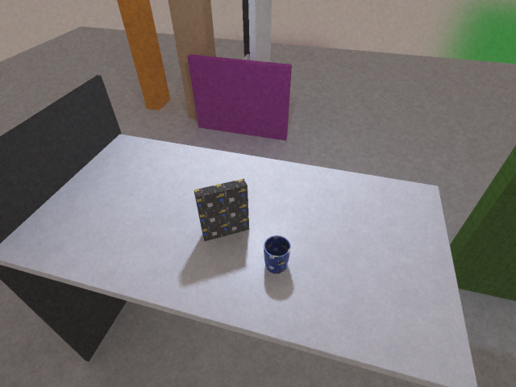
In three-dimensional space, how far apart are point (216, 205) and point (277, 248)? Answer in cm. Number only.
22.7
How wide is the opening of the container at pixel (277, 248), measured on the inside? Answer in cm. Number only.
6.9
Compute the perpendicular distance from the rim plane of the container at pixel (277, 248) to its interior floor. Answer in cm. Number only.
8.7
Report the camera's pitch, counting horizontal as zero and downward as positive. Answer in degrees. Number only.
43
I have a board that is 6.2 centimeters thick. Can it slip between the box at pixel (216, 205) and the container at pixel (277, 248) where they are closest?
yes
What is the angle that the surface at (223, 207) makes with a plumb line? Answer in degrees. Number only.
0
